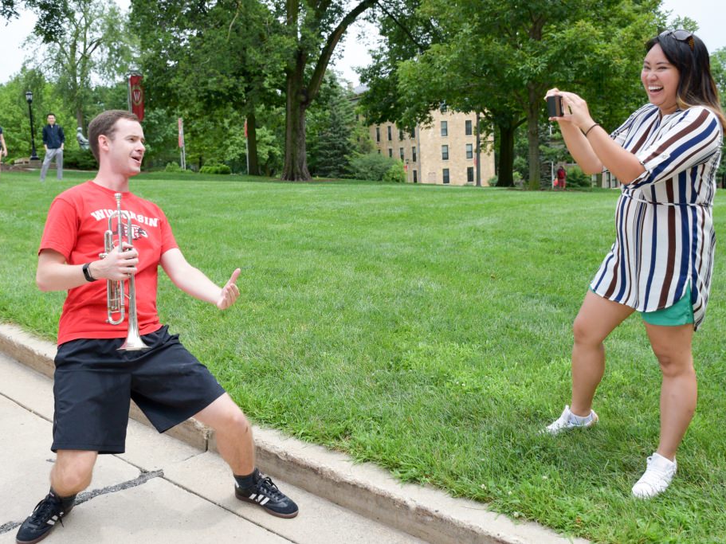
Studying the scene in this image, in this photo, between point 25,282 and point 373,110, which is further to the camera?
point 373,110

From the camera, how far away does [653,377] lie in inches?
170

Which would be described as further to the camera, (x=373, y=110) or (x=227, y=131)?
(x=227, y=131)

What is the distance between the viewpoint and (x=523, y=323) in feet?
17.9

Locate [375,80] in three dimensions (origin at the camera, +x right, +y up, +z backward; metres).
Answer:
(0.63, 9.40, -34.40)

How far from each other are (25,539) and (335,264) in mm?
5071

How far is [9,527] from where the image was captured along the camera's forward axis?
314 centimetres

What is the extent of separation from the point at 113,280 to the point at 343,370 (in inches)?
76.7

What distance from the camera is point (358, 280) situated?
6.91 meters

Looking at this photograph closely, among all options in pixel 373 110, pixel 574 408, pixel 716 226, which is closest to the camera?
pixel 574 408

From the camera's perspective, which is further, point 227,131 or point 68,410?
point 227,131

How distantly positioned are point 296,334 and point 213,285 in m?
2.02

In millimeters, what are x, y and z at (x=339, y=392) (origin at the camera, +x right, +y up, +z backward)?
(-135, -708, -4119)

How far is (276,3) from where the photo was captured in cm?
3015

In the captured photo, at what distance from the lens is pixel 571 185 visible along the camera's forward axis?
68.2m

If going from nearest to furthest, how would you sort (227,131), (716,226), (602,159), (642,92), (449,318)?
(602,159) < (449,318) < (716,226) < (642,92) < (227,131)

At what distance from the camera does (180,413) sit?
3070 millimetres

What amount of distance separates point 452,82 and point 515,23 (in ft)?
10.5

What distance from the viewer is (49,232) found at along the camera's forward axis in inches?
114

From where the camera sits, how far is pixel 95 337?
2.97 meters

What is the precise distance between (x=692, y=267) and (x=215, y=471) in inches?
100

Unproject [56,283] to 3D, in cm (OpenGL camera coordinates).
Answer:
(-123, -5, -284)

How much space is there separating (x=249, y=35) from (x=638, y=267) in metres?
25.4
